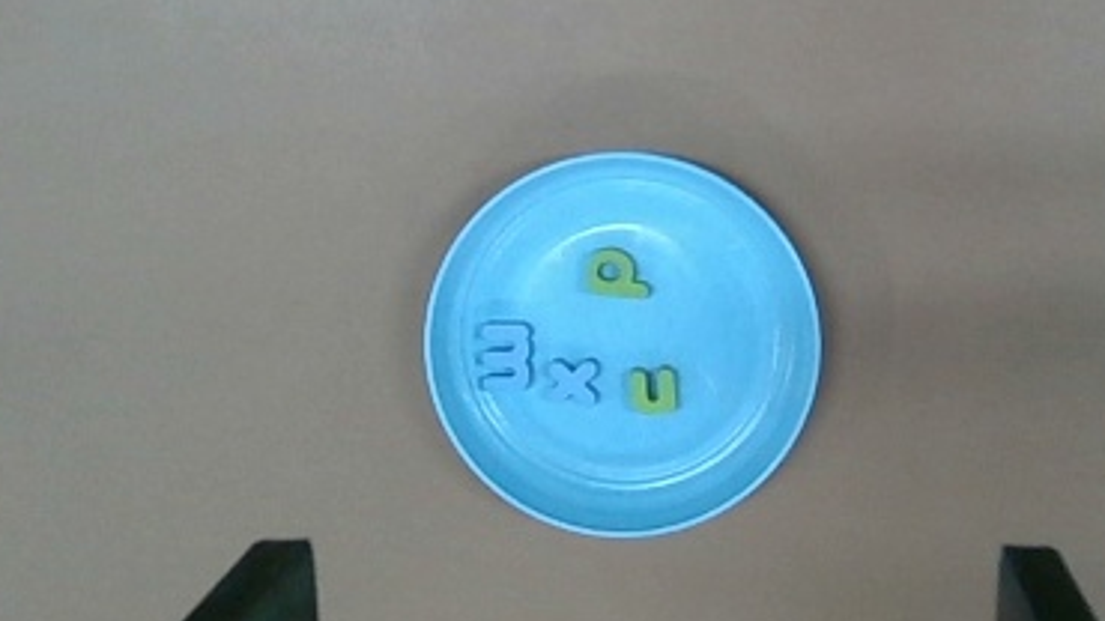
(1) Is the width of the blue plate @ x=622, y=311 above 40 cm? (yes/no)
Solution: no
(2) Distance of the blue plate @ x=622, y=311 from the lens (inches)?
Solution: It's about 23.7 in away.
